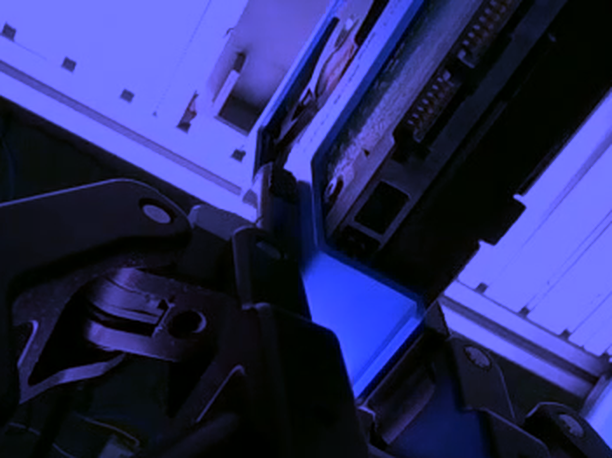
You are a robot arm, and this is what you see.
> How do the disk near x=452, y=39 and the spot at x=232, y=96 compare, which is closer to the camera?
The disk near x=452, y=39.
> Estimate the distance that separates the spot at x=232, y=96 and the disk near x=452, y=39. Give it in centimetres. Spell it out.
Thirty-one centimetres.
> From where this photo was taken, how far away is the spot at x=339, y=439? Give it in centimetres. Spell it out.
Eight centimetres.
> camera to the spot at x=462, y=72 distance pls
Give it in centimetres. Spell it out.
Thirteen centimetres.
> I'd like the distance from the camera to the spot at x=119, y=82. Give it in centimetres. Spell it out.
Forty-three centimetres.
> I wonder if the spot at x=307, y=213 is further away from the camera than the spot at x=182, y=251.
Yes.
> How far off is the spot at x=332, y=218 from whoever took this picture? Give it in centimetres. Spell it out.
Fourteen centimetres.
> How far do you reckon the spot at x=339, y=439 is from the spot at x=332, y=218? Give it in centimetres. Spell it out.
Seven centimetres.
